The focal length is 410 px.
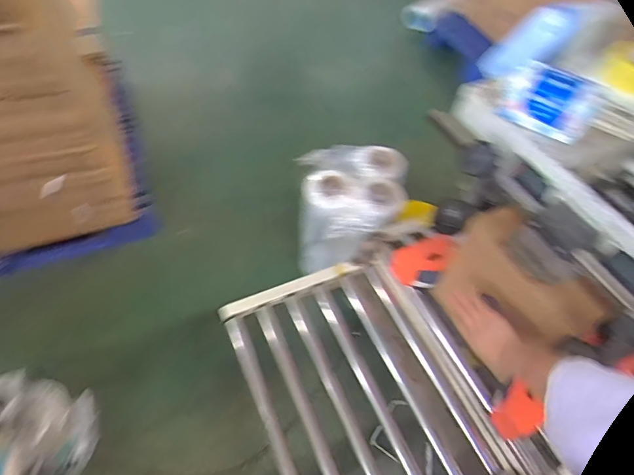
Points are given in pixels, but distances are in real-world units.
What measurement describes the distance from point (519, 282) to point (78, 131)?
4.162 feet

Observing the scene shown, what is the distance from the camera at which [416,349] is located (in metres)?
0.947

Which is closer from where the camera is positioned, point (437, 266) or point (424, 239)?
point (437, 266)

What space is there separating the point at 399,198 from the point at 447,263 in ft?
1.009

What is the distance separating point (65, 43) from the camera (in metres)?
1.513

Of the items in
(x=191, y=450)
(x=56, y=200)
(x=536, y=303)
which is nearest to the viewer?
(x=536, y=303)

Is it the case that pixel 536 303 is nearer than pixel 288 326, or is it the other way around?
pixel 536 303

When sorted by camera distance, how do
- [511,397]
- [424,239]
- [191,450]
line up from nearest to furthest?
[511,397], [424,239], [191,450]

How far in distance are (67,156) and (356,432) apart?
118.1 cm

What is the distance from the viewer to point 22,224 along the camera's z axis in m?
1.389

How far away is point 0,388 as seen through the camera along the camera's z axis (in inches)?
25.73

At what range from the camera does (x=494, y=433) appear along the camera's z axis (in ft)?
2.735

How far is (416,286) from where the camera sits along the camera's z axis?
1.010m

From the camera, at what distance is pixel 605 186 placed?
2.398ft

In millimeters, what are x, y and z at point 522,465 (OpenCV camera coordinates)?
(394, 438, 789)

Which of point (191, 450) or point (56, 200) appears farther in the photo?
point (56, 200)

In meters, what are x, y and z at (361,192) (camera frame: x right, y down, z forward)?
(0.126, -0.130, 1.176)

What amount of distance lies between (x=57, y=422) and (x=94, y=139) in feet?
2.918

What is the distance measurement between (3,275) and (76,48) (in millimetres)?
876

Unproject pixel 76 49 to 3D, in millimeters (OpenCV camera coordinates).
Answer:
(-900, -704, 1537)

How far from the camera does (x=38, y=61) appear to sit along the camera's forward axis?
1.058m

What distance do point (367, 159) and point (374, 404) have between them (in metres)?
0.715

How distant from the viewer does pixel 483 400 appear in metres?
0.875
